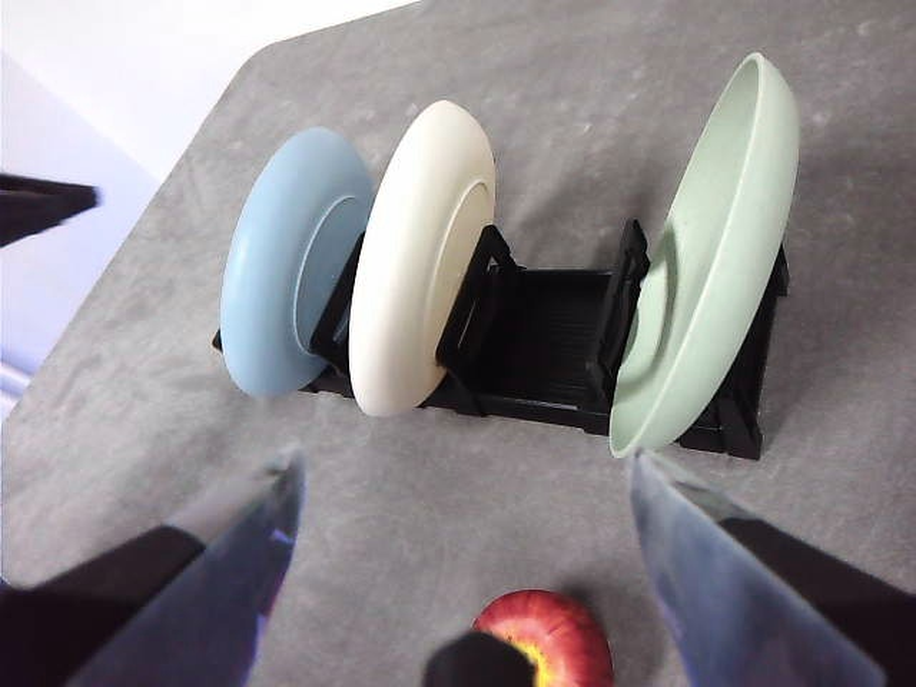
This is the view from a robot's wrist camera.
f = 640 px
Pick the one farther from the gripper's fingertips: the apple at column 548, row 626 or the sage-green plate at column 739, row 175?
The apple

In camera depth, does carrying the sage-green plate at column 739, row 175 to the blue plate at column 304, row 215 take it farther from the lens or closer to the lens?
Farther

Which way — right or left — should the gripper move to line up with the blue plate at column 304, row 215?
Left

